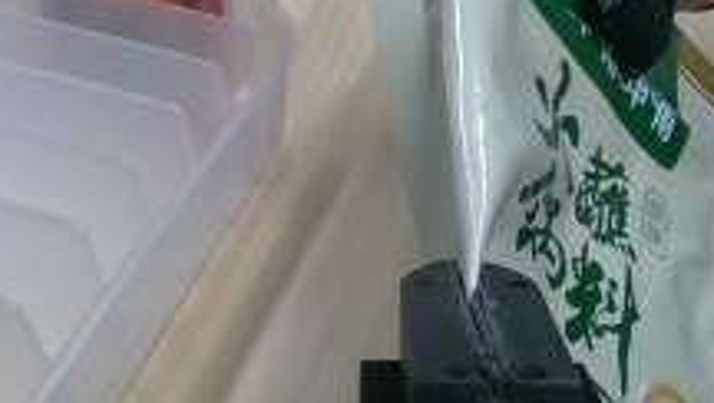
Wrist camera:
Query: Q: distance between the point at <527, 391> and the point at <123, 28>? [metres] No need to be exact. Reply in plain English.
Result: My estimate is 0.23 m.
Query: The point at <269, 130> is further than the point at <484, 358> by how much? [metres] No need to be exact. Reply in plain English.
Result: 0.19 m.
Query: distance from camera to the point at <213, 259>? [metres] No need to be exact. Reply in plain English.
Result: Maybe 0.26 m.
Query: Which is farther out, the point at <500, 338> or the point at <123, 28>? Reply in plain English.
Result: The point at <123, 28> is further away.
Query: The point at <527, 391> is how far from the camera? [metres] No need to be exact. Reply in plain English.
Result: 0.07 m or so.
